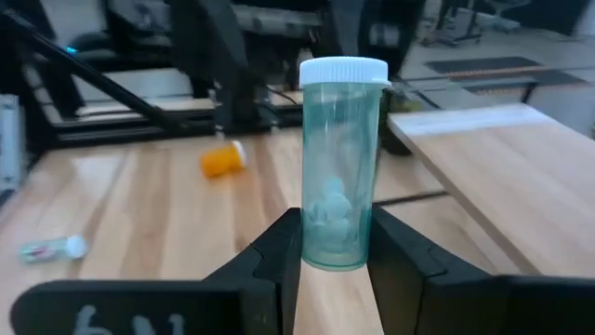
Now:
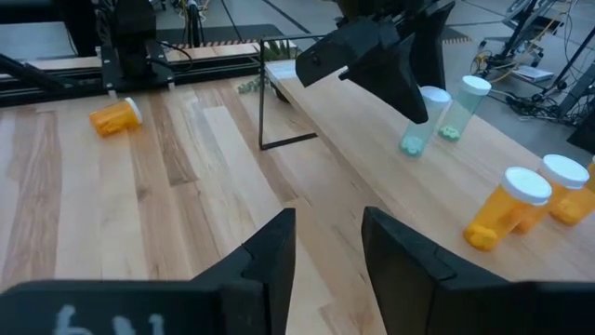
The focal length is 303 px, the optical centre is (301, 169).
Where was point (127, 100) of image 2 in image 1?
[234, 142]
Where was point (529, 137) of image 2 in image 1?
out of view
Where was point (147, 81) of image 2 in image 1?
[252, 124]
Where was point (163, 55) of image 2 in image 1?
[268, 99]
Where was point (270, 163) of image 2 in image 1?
hidden
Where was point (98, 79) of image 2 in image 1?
[210, 121]
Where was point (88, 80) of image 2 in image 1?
[202, 121]
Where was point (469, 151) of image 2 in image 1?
out of view
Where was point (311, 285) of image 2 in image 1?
out of view
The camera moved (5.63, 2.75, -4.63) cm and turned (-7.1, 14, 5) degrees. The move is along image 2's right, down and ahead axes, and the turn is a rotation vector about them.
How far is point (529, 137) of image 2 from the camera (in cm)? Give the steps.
In image 1: out of view, so can't triangulate
Estimated depth ≈ 221.1 cm
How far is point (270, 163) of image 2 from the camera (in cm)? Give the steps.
In image 1: hidden, so can't triangulate
Estimated depth ≈ 47.8 cm
